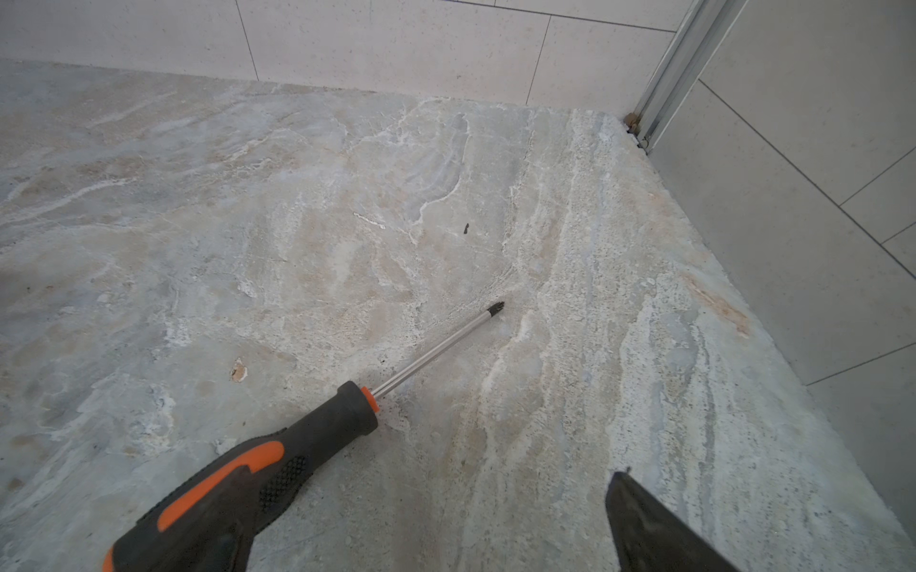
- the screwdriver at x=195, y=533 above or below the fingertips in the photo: Below
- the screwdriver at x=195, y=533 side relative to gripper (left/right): Left
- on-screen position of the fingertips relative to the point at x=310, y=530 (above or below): Above
